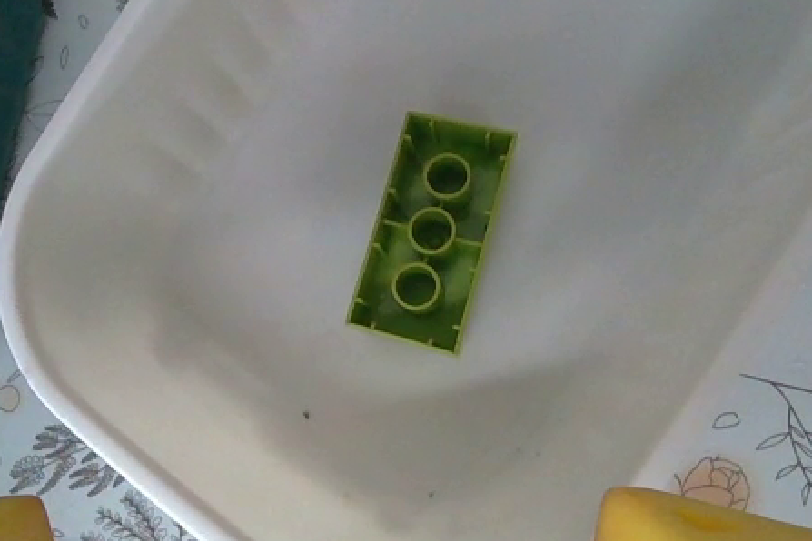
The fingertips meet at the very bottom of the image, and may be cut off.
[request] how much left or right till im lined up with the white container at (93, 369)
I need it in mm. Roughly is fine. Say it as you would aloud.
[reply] fifty-eight millimetres to the left
